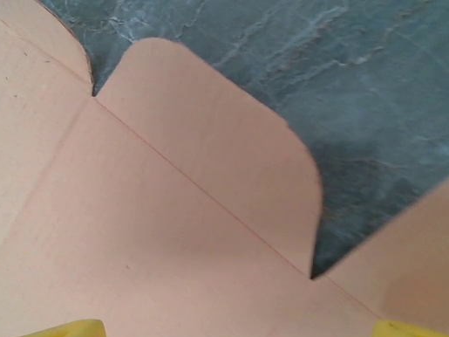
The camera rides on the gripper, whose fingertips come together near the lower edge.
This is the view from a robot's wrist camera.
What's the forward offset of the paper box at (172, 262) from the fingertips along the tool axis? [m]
0.033 m.
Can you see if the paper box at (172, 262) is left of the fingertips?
Yes.
